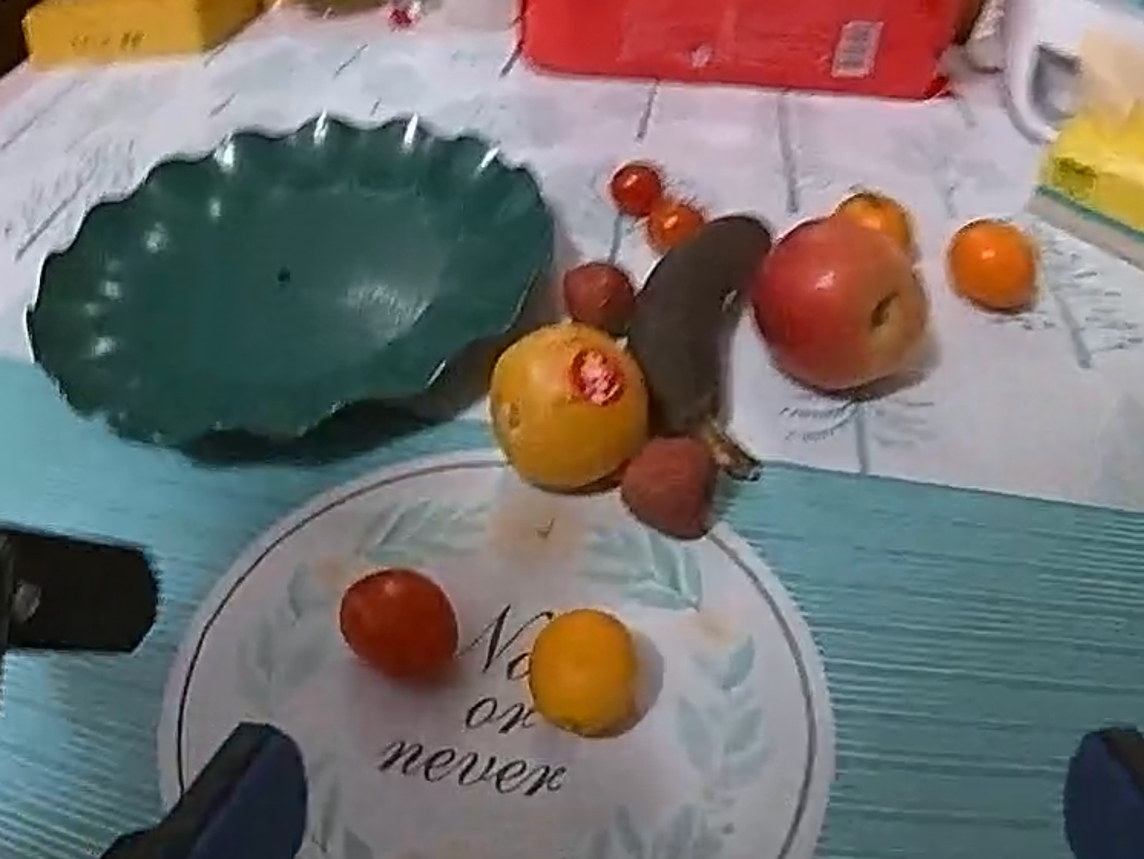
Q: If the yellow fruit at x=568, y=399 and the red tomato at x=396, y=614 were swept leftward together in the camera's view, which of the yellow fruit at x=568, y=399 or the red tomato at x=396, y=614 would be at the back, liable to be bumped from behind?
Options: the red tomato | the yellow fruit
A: the yellow fruit
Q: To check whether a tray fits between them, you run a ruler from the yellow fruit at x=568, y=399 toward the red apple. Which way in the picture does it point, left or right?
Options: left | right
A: right
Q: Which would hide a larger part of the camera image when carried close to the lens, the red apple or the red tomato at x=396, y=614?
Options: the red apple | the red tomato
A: the red apple
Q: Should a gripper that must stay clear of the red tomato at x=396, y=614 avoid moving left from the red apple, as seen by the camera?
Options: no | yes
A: yes
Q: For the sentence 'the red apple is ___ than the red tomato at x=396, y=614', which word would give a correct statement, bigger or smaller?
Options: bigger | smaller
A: bigger
